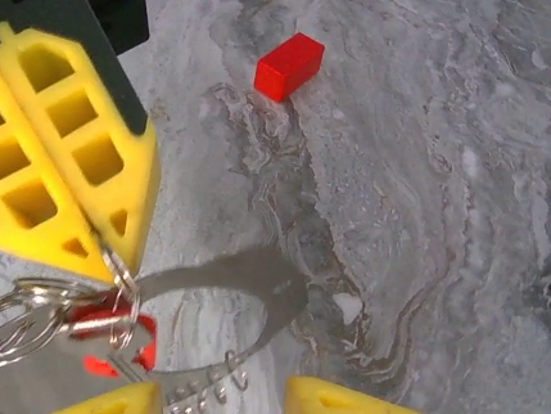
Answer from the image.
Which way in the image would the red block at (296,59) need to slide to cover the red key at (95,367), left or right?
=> Left.
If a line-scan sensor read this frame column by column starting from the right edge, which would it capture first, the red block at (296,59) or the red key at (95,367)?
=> The red block.
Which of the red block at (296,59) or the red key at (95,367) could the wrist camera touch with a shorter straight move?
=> The red key.
